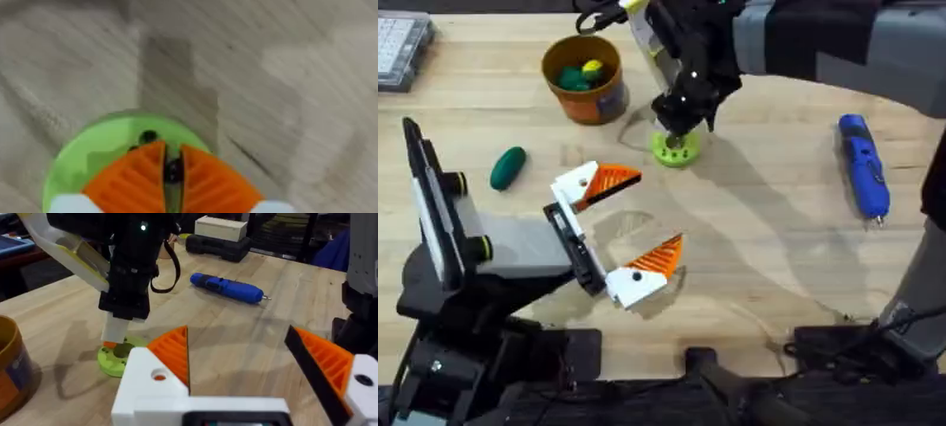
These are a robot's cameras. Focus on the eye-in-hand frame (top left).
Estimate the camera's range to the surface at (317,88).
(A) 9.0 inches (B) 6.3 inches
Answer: A
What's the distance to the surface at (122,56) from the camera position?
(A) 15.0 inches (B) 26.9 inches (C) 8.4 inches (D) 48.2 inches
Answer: C
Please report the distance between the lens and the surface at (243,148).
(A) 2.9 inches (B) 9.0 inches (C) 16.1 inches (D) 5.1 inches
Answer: B
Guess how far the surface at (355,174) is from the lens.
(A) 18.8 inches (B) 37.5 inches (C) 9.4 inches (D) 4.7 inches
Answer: C
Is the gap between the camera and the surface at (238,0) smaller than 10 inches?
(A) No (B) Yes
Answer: B
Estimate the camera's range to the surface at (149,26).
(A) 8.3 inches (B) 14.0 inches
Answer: A
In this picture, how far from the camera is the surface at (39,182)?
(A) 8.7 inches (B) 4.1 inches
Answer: A
